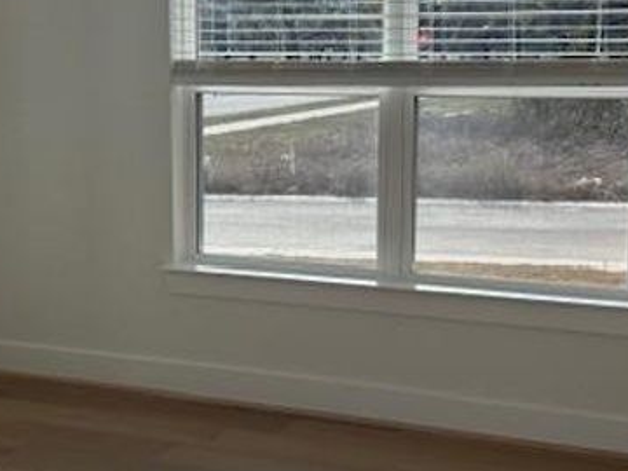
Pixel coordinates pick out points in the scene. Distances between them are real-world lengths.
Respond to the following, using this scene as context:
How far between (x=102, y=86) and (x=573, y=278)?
1.95 metres

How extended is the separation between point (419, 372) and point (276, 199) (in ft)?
2.78

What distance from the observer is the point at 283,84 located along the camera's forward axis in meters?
3.70

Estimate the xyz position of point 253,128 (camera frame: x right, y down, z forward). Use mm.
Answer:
(-232, -414, 3830)

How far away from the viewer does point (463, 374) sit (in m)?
3.61

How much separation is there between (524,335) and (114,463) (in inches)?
57.3

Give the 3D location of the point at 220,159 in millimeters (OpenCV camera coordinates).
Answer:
(-366, -300, 3913)

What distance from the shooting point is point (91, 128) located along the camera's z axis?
3999mm

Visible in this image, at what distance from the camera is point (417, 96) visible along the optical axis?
3.54m

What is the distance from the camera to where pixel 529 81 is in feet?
11.0

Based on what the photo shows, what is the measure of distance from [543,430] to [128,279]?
67.4 inches

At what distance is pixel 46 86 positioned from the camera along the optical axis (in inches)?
159

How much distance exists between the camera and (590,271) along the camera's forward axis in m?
3.48

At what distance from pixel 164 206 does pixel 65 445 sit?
98cm

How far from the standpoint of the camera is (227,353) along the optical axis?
3.94 meters

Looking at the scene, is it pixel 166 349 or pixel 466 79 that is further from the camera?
pixel 166 349

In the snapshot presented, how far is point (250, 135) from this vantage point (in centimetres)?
384

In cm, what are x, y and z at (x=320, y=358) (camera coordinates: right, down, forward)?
(2, 46, 380)

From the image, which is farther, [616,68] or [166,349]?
[166,349]

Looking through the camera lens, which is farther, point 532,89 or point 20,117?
point 20,117

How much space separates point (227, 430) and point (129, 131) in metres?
1.22
